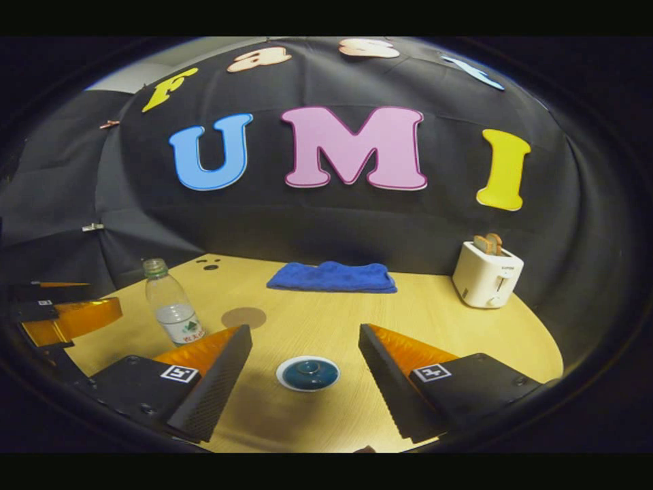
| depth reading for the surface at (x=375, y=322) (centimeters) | 42 |
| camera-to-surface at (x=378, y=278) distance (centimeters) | 59 |
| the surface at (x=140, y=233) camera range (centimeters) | 65 |
